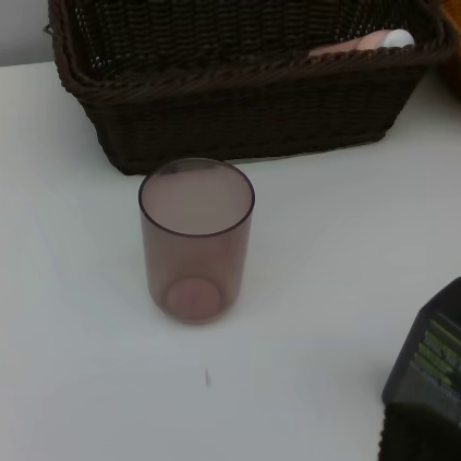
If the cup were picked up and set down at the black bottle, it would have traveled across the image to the right.
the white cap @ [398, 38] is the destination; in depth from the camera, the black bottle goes farther
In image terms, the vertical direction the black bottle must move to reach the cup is up.
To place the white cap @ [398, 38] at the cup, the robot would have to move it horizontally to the left in the image.
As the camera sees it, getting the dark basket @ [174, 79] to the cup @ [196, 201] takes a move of 0.5 inches to the right, 3.5 inches down and 1.5 inches back.
